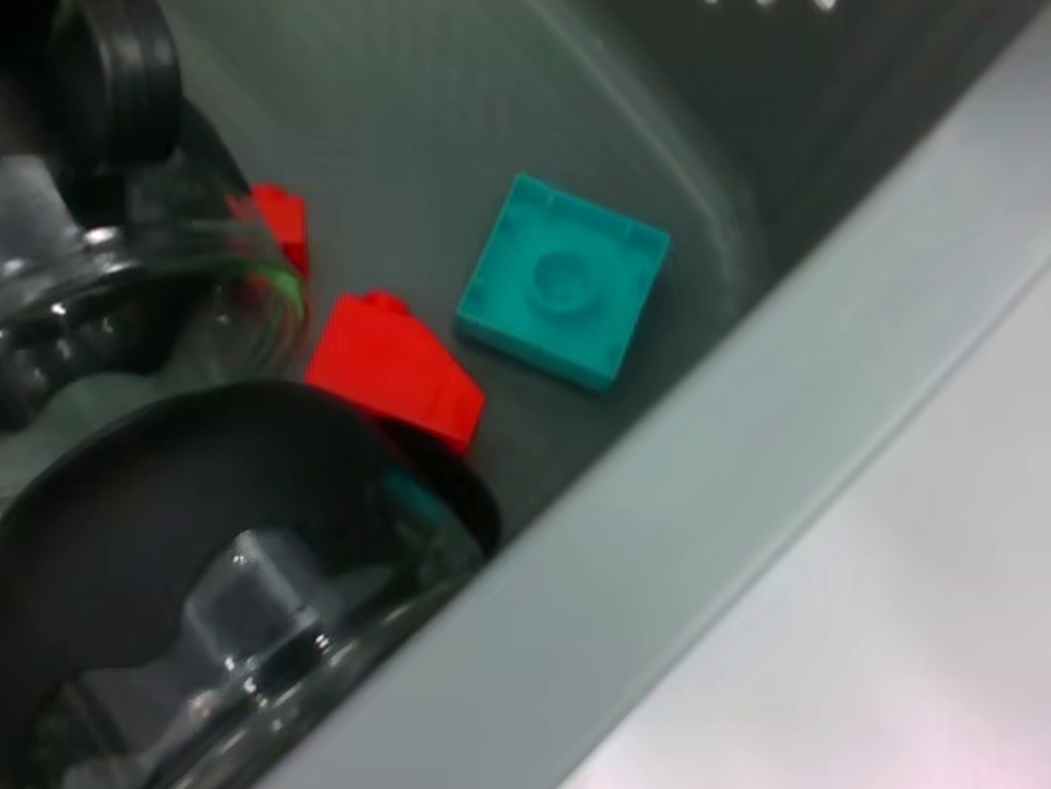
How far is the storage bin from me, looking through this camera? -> 2.7 inches.
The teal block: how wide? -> 1.3 inches.
